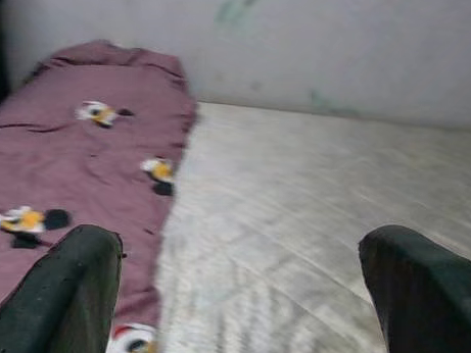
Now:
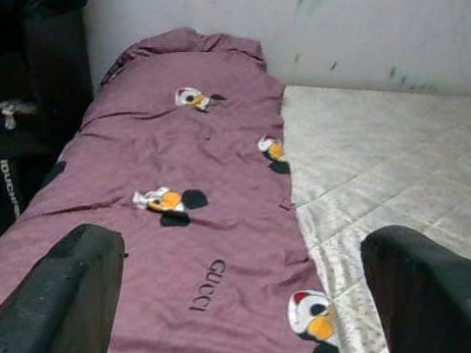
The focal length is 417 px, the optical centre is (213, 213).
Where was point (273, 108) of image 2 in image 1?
[177, 126]
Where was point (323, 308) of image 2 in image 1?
[143, 344]
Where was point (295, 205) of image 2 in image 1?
[164, 229]
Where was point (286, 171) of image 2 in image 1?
[167, 193]
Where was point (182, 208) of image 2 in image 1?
[40, 229]
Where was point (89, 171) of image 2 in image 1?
out of view
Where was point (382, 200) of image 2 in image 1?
[260, 227]
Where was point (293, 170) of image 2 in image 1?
[179, 192]
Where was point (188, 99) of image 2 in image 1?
[92, 113]
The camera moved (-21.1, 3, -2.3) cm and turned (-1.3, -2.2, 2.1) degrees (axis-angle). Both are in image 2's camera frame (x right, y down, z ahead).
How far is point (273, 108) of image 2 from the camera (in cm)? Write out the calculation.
Match in image 1: (177, 126)
Lens distortion: small
Corrected for the turn = (177, 126) rotated by (1.3, 2.2, -2.1) degrees = (190, 117)
Parallax in x = 190 - 273 = -83 px
Pixels from centre = 190 - 213 = -23 px
Depth = (focal length × move right - pixels from centre × move ahead) / parallax = (417 × (-21.1) - (-23) × (-2.3)) / (-83) = (-8798.7 - 52.9) / (-83) = -8851.6 / (-83) = 106.6 cm
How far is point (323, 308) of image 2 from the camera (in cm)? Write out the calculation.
Match in image 1: (143, 344)
Lens distortion: small
Corrected for the turn = (143, 344) rotated by (1.3, 2.2, -2.1) degrees = (164, 335)
Parallax in x = 164 - 323 = -159 px
Pixels from centre = 164 - 213 = -49 px
Depth = (focal length × move right - pixels from centre × move ahead) / parallax = (417 × (-21.1) - (-49) × (-2.3)) / (-159) = (-8798.7 - 112.7) / (-159) = -8911.4 / (-159) = 56.0 cm
